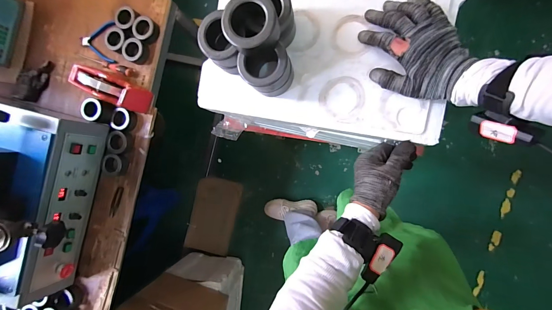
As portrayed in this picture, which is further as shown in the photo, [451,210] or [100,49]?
[451,210]

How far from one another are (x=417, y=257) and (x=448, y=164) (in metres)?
1.038

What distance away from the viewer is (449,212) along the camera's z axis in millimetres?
1304

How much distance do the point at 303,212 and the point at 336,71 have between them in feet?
2.964

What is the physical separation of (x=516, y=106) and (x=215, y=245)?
4.371ft

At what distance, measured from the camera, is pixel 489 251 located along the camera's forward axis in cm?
122.5

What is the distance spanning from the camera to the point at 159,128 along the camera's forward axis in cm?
134.9

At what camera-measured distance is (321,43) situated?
0.416 m

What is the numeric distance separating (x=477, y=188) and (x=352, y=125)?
1173mm

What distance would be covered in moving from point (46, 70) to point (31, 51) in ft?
0.290

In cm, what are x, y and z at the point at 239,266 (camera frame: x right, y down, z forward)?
(-18.0, 55.5, 134.6)

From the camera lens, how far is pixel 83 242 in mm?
808

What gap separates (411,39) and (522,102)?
14.5 centimetres

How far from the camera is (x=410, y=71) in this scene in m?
0.360

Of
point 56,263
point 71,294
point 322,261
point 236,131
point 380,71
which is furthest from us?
point 71,294

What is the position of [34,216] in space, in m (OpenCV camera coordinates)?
(-0.588, 0.150, 0.658)

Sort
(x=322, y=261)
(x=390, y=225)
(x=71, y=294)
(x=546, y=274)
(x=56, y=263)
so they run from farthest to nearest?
(x=546, y=274) > (x=71, y=294) > (x=56, y=263) > (x=390, y=225) > (x=322, y=261)

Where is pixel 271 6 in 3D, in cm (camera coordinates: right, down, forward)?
(-0.5, -18.0, 32.7)

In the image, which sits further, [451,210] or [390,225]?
[451,210]

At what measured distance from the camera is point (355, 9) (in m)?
0.404

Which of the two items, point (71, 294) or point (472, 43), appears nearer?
point (71, 294)

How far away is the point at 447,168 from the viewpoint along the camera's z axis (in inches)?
50.64

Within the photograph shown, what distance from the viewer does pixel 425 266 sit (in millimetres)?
418
